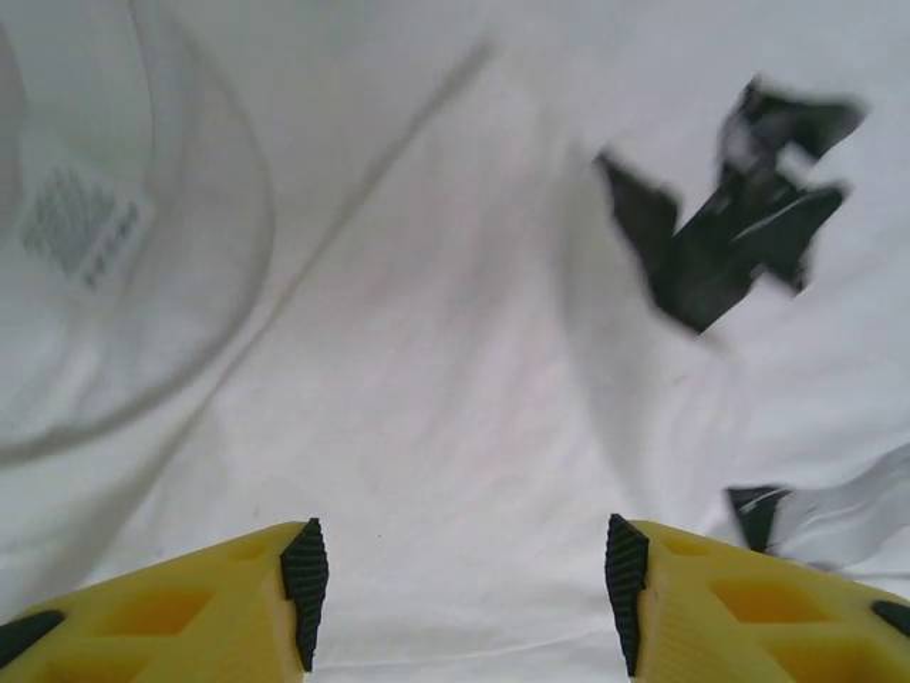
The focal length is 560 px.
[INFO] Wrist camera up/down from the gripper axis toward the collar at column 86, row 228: Up.
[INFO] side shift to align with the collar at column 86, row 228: 4 in left.
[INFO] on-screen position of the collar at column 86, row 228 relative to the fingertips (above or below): Above.
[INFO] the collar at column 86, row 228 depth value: 6 in.
